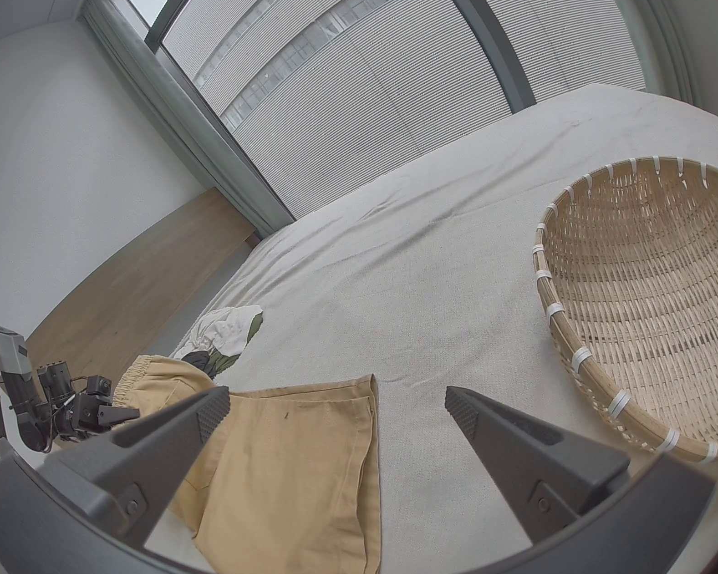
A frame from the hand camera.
(1) The spot at column 474, row 333 or the spot at column 225, row 120, which one's closer?
a: the spot at column 474, row 333 b: the spot at column 225, row 120
Solution: a
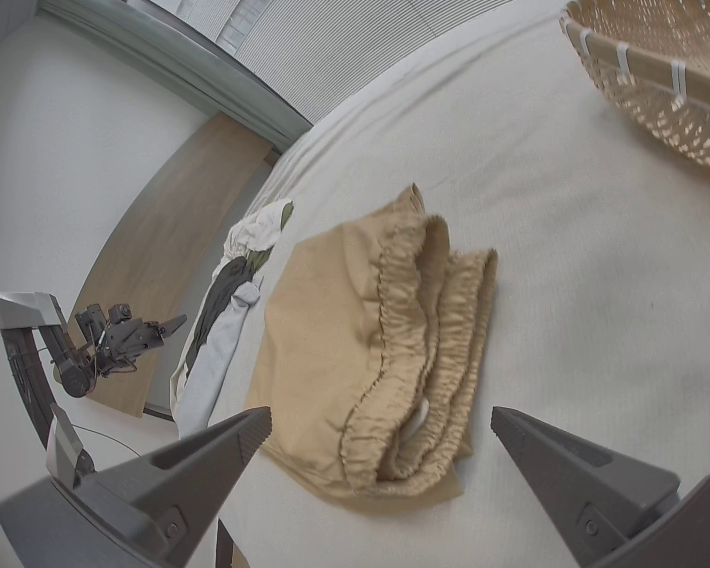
(2) The spot at column 463, row 369 or the spot at column 250, row 240, which one's closer?
a: the spot at column 463, row 369 b: the spot at column 250, row 240
Solution: a
